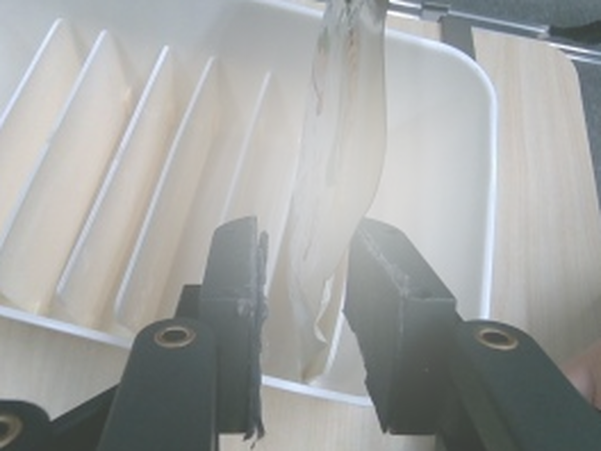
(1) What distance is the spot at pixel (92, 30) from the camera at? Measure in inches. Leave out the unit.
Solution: 8.8
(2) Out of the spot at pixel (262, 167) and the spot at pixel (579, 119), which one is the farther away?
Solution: spot at pixel (579, 119)
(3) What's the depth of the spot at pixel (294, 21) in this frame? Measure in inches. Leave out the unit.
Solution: 8.2
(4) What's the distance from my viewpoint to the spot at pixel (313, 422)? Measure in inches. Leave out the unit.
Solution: 9.0
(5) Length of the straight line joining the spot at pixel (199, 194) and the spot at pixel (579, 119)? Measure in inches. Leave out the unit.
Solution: 9.8
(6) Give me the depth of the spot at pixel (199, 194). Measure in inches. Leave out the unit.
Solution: 10.2
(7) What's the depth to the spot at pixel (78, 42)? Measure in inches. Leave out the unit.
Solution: 9.0
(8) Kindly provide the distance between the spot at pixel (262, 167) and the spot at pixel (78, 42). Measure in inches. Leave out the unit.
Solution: 4.3
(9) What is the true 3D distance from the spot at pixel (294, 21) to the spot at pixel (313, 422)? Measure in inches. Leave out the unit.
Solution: 7.0
